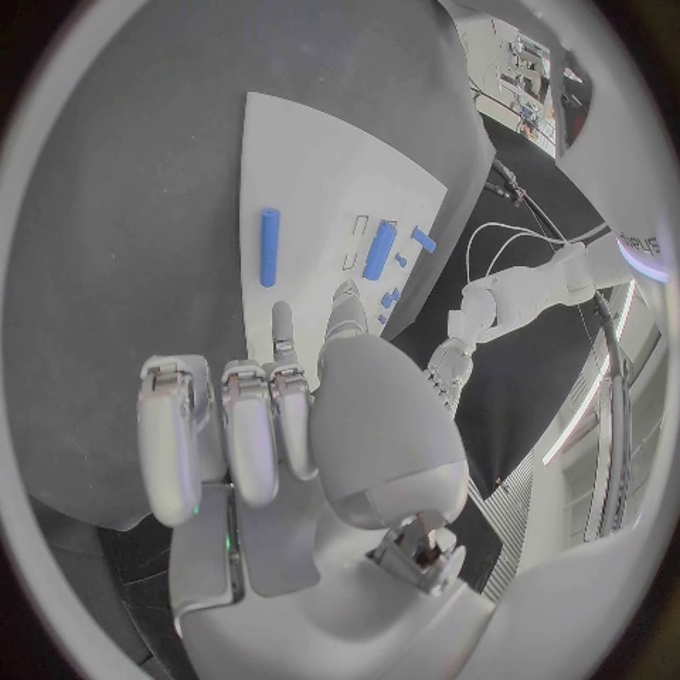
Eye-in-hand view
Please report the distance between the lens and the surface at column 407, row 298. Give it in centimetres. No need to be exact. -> It's about 54 centimeters away.
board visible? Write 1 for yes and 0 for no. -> 1
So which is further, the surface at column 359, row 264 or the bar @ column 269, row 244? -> The surface at column 359, row 264 is further away.
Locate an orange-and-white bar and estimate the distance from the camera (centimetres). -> This photo doesn't show any orange-and-white bar.
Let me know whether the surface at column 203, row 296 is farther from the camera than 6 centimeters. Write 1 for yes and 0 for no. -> 1
